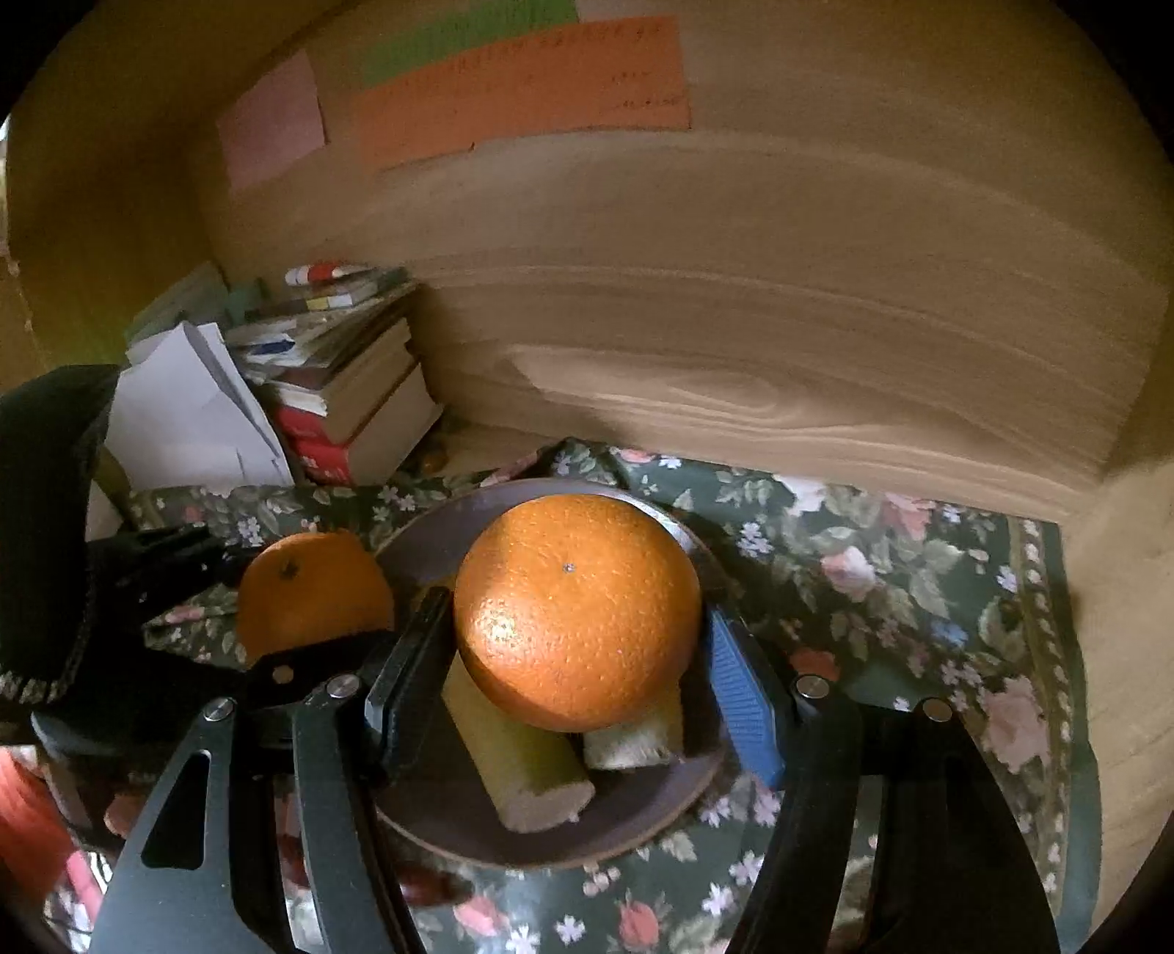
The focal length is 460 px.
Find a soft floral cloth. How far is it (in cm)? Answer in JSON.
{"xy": [899, 597], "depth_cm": 20.1}
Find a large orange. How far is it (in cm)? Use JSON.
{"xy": [577, 601], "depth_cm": 9.3}
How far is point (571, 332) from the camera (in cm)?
26.6
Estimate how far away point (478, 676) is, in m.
0.098
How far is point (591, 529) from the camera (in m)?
0.105
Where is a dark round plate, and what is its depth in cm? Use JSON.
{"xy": [442, 806], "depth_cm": 14.5}
